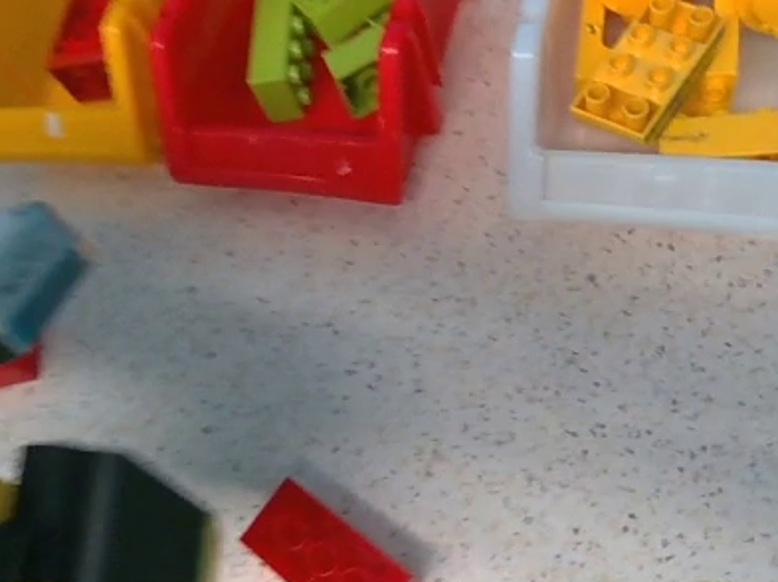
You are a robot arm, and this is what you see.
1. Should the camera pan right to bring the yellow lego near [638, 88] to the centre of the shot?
Yes.
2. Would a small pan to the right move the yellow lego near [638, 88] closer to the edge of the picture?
No.
